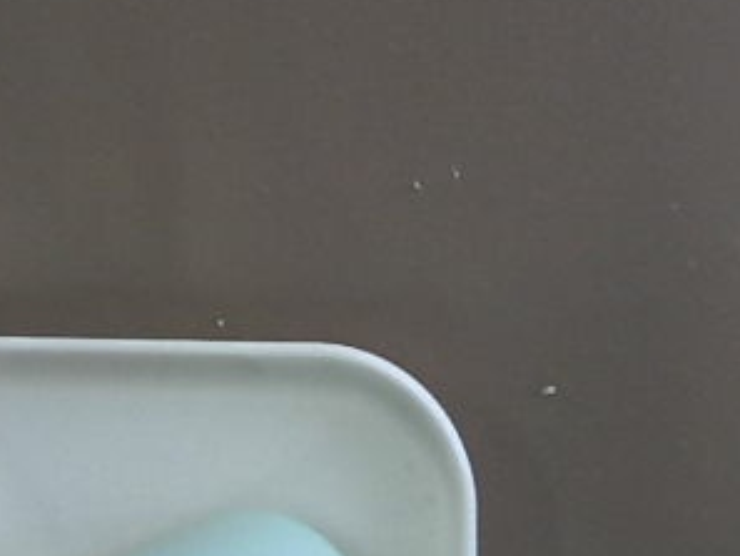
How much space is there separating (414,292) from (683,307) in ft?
0.190

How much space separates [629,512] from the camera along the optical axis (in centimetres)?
25.7

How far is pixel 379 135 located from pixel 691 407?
89mm

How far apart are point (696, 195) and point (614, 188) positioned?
0.67 inches

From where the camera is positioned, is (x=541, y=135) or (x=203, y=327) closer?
(x=541, y=135)

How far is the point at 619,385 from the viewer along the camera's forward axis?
254 millimetres

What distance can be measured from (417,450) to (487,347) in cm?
2.8

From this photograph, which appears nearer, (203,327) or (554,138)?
(554,138)

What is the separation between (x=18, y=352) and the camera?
279 millimetres

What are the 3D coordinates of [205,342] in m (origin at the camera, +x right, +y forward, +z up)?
(-0.038, 0.267, -0.015)

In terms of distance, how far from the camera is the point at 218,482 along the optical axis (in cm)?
27.3

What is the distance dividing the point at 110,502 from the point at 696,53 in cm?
16.9

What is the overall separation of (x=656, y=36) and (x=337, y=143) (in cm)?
7.3

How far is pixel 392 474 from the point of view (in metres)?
0.264

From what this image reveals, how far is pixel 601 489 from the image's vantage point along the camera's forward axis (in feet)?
0.845

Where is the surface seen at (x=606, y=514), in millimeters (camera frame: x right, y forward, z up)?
(51, 258, -51)

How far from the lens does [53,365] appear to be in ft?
0.913

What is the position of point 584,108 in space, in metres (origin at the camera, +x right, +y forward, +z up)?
(0.046, 0.249, 0.037)

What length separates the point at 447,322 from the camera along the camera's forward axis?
0.853 ft

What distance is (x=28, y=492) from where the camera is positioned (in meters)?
0.283
